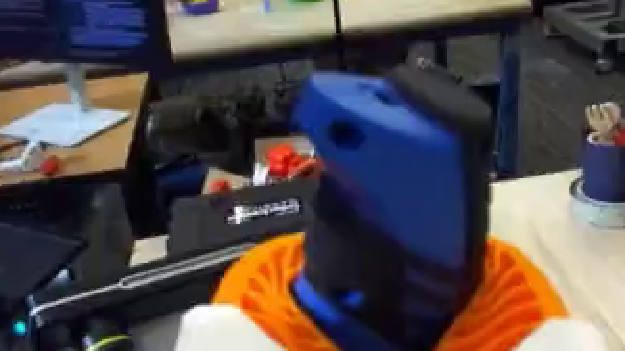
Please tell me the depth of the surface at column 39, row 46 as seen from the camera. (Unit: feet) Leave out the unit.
5.1

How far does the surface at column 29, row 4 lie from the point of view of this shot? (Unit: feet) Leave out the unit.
5.0

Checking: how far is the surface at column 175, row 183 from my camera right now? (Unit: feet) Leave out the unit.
8.0

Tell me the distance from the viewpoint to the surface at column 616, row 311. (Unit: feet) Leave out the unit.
2.2

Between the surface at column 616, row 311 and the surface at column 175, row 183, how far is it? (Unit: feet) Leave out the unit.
6.3

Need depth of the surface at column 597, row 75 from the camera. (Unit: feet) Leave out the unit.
11.6

